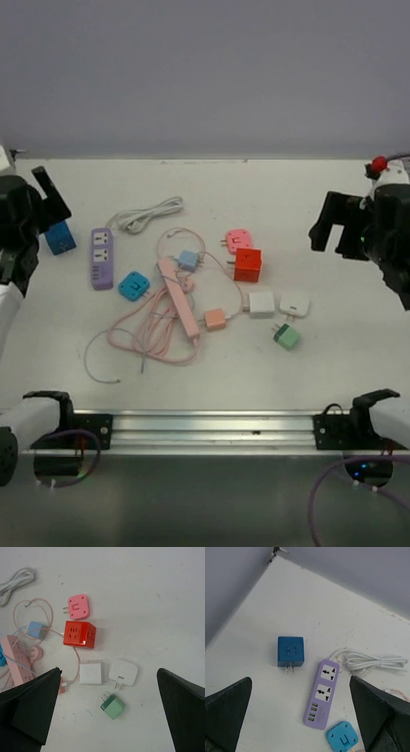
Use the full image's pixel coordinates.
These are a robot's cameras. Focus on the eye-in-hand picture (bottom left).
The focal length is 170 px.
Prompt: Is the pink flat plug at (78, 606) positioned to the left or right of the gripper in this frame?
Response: left

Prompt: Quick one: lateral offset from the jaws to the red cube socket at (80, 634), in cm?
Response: left: 6.9 cm

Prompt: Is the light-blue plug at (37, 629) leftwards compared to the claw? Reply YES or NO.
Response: YES

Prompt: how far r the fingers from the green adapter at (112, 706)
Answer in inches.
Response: around 10.5 in

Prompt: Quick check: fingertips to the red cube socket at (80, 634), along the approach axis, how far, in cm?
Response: around 20.0 cm

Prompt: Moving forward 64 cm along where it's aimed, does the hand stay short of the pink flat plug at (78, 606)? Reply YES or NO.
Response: NO

